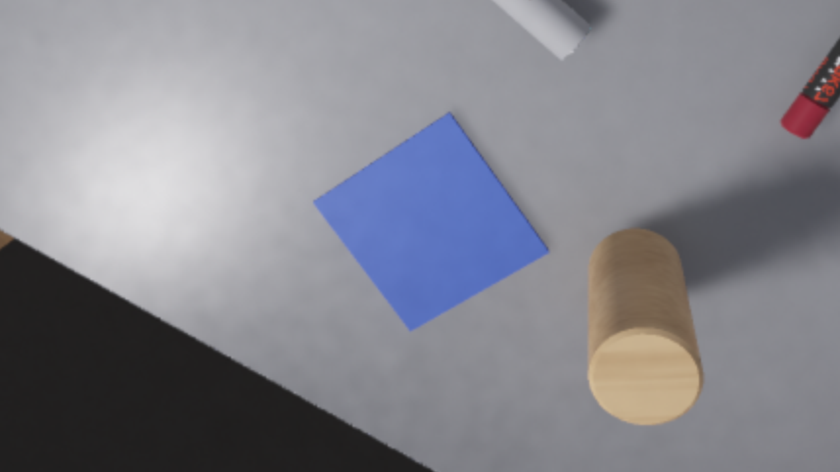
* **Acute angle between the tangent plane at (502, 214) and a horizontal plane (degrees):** 0 deg
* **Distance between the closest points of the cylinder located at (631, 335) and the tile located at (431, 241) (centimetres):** 1.4cm
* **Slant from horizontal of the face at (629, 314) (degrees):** 90 deg
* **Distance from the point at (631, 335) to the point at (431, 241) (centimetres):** 9.9cm
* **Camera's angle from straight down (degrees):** 25 deg
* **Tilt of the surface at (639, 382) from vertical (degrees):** 90 deg
